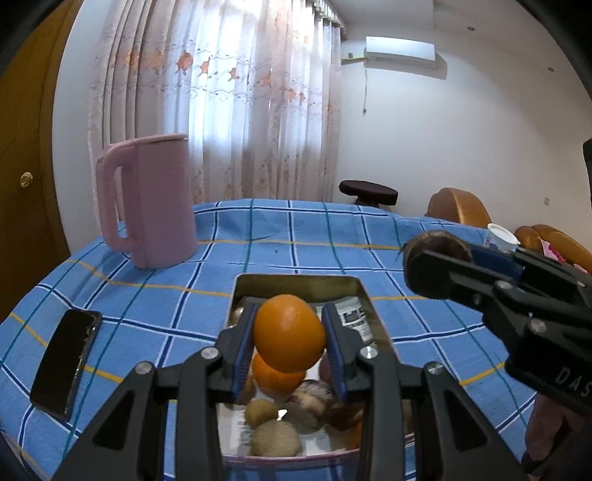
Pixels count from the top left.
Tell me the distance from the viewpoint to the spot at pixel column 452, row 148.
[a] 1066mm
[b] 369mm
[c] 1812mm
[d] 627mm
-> [c] 1812mm
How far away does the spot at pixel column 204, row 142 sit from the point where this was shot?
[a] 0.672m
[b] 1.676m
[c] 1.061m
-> [c] 1.061m
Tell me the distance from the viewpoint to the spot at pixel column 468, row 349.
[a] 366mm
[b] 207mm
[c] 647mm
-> [b] 207mm
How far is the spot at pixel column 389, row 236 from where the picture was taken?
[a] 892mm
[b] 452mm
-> [b] 452mm
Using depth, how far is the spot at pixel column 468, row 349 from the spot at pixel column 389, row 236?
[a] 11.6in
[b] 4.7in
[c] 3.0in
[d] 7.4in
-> [a] 11.6in
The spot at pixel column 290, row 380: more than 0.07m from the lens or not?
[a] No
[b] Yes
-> [b] Yes
